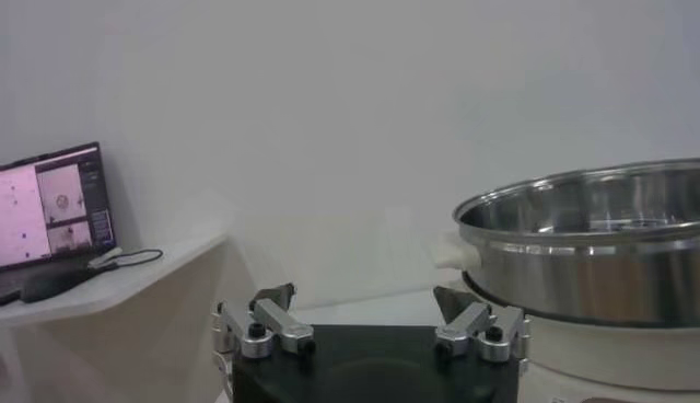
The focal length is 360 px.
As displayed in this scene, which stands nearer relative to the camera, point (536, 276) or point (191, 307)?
point (536, 276)

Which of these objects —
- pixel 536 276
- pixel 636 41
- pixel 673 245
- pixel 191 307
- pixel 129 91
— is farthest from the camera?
pixel 191 307

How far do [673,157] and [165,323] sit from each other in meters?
1.120

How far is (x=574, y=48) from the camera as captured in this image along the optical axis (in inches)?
25.28

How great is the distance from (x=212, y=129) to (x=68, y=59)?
1.200 feet

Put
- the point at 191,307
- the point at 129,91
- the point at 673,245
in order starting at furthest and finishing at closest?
1. the point at 191,307
2. the point at 129,91
3. the point at 673,245

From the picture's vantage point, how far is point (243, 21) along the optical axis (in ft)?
2.401

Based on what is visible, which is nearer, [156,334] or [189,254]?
[189,254]

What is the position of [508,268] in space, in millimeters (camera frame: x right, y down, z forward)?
(136, 57, 312)

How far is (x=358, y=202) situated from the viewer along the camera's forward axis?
2.496 ft

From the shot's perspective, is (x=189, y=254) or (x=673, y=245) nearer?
(x=673, y=245)

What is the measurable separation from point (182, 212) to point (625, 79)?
0.920 metres

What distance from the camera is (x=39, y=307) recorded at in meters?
0.493

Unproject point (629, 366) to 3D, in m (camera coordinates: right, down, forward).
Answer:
(0.209, 0.122, 0.267)

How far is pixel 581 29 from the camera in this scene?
0.633m

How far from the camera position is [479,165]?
71.2 centimetres

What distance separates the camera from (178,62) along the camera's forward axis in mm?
762

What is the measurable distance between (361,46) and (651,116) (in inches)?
21.33

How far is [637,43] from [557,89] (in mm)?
139

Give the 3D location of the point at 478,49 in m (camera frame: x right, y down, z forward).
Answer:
(0.239, -0.288, 0.675)

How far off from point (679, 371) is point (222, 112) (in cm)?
78.8

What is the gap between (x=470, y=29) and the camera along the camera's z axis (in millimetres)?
670

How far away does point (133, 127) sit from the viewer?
2.609 ft
